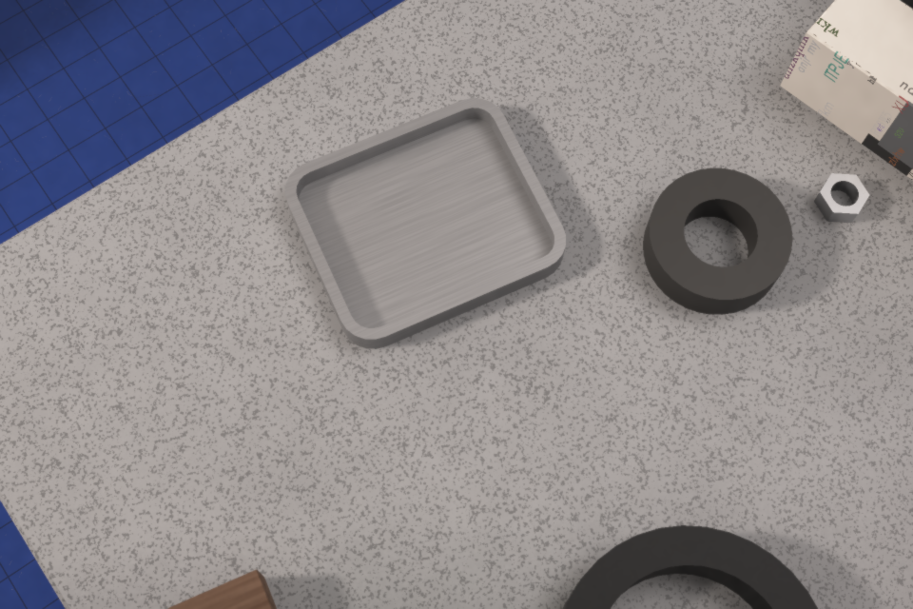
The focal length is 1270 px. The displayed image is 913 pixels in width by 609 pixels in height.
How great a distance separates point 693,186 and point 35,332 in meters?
0.294

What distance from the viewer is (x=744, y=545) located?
1.635 ft

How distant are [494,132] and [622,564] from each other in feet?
0.677

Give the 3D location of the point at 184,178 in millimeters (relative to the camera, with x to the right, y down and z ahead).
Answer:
(-124, -57, 577)

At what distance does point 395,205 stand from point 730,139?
0.158 meters

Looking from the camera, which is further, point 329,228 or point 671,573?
point 329,228

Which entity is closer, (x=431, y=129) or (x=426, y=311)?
(x=426, y=311)

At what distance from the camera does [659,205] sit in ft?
1.816

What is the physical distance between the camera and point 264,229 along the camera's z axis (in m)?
0.569

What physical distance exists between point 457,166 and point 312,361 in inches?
4.39

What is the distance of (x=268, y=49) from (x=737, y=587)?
46.10 inches

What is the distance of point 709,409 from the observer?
1.778ft

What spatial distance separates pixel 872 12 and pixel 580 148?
0.459 ft

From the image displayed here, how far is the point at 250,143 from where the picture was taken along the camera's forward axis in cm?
58.3

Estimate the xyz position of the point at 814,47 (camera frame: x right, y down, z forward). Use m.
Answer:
(0.157, -0.113, 0.556)

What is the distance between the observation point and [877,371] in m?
0.548

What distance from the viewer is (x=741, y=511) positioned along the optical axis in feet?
1.729

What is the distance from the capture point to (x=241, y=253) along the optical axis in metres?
0.565

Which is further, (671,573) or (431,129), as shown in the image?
(431,129)

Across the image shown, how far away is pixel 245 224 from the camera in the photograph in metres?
0.569

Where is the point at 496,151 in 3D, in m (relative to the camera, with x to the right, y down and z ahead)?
(0.018, -0.070, 0.580)
